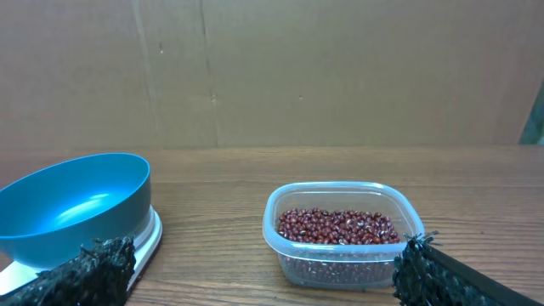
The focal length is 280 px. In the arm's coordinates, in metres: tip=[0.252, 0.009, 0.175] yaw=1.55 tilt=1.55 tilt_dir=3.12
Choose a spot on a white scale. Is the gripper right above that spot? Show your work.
White scale: at (18, 274)
Spot straight below the gripper: below the picture
Offset right in the picture ≈ -0.287 m
Offset up in the picture ≈ 0.143 m
Picture right, in the arm's axes = (cos(yaw), sin(yaw)) = (cos(1.55), sin(1.55)) = (0.021, 1.000)
Picture up, in the arm's axes = (-sin(yaw), cos(yaw)) = (-1.000, 0.021)
Move = offset right · picture right + offset up · picture up = -0.287 · (0.021, 1.000) + 0.143 · (-1.000, 0.021) = (-0.149, -0.284) m
New position = tip + move = (0.252, 0.009) + (-0.149, -0.284) = (0.103, -0.275) m
Length of the move = √((-0.149)² + (-0.284)²) = 0.321 m
Lined up (within 0.02 m)? 0.321 ≥ 0.02, so no
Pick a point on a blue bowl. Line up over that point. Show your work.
Blue bowl: at (80, 201)
Spot straight below the gripper: below the picture
Offset right in the picture ≈ -0.268 m
Offset up in the picture ≈ 0.237 m
Picture right, in the arm's axes = (cos(yaw), sin(yaw)) = (cos(1.55), sin(1.55)) = (0.021, 1.000)
Picture up, in the arm's axes = (-sin(yaw), cos(yaw)) = (-1.000, 0.021)
Move = offset right · picture right + offset up · picture up = -0.268 · (0.021, 1.000) + 0.237 · (-1.000, 0.021) = (-0.243, -0.263) m
New position = tip + move = (0.252, 0.009) + (-0.243, -0.263) = (0.009, -0.254) m
Length of the move = √((-0.243)² + (-0.263)²) = 0.358 m
Lined up to begin with (within 0.02 m)? 0.358 ≥ 0.02, so no
